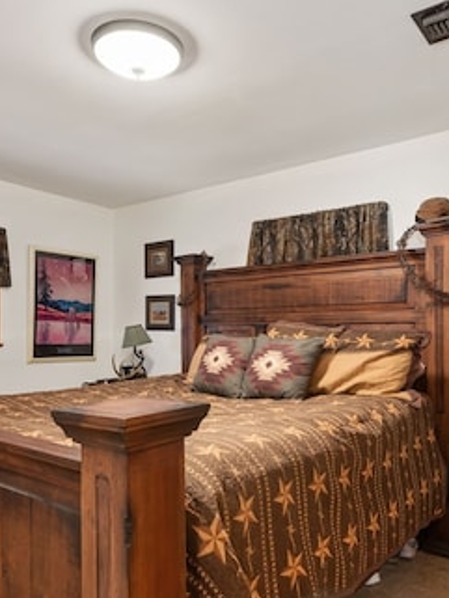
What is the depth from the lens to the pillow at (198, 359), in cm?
328.5
